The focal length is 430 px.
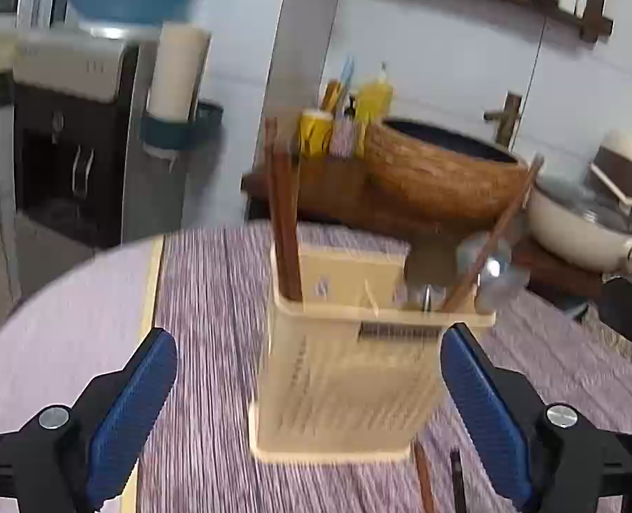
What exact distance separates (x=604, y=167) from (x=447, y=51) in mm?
523

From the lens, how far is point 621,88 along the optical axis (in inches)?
36.16

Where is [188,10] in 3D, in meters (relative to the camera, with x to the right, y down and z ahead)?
(-0.278, -0.532, 0.792)

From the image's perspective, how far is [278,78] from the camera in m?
0.865

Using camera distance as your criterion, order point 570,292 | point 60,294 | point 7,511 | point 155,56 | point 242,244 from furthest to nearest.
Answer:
point 570,292 > point 155,56 > point 242,244 > point 60,294 > point 7,511

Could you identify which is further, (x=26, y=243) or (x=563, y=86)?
(x=563, y=86)

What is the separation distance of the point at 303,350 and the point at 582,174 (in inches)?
45.77

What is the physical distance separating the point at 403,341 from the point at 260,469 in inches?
5.89

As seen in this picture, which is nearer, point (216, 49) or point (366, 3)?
point (216, 49)

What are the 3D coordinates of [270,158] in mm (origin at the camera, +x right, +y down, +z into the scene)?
(-20, -44, 187)

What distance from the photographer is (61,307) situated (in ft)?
1.246

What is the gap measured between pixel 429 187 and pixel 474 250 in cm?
52.1

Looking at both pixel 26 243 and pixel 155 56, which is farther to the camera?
pixel 26 243

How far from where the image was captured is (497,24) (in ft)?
3.150

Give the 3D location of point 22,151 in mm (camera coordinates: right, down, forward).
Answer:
(-616, -206, 725)

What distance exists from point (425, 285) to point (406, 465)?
6.15 inches

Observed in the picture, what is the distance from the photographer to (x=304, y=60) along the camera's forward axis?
0.974 metres

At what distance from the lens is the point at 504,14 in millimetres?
942

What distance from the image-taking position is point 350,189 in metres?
0.897

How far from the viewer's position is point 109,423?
7.6 centimetres

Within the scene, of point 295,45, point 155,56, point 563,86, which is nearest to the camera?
point 155,56

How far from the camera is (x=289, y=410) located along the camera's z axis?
0.269m

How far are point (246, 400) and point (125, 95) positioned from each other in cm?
54.9
